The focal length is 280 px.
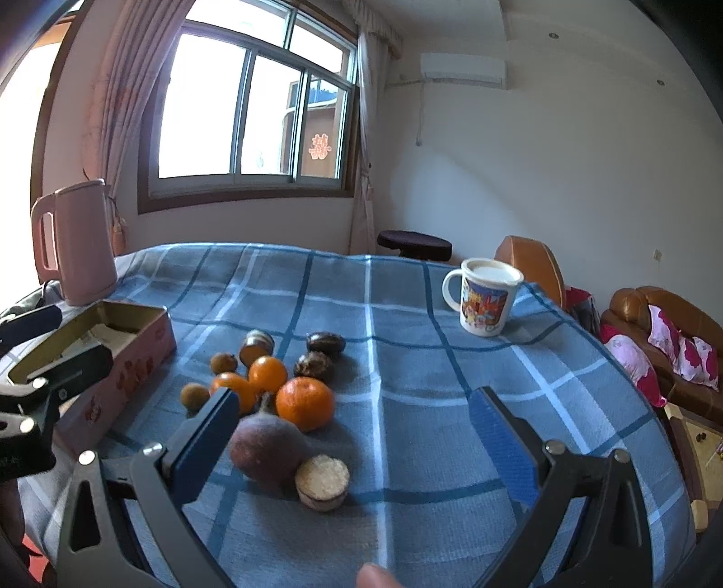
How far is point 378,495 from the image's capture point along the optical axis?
154 millimetres

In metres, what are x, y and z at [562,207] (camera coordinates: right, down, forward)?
(1.796, -0.876, 1.747)

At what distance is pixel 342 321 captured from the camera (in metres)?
0.38

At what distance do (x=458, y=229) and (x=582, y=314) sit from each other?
1505 millimetres

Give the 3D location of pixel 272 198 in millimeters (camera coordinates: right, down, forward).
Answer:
(-520, -717, 1641)

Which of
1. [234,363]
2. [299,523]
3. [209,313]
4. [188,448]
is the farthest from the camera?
[209,313]

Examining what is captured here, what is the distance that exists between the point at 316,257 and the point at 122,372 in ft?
1.21

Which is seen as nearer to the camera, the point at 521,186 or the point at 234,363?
the point at 234,363

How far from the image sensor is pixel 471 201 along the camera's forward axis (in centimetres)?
218.2

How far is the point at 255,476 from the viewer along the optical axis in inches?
5.53

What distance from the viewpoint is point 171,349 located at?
0.27m

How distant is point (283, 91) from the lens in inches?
56.45

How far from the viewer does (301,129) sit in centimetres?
165.4

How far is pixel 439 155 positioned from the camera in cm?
216.8

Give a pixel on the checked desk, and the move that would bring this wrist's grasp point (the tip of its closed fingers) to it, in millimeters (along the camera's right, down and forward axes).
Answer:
[406, 352], offset (64, 16, 203)

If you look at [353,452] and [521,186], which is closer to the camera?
[353,452]

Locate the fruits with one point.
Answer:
(271,389)

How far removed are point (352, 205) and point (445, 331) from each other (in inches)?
91.16

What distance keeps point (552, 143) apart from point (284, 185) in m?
2.26
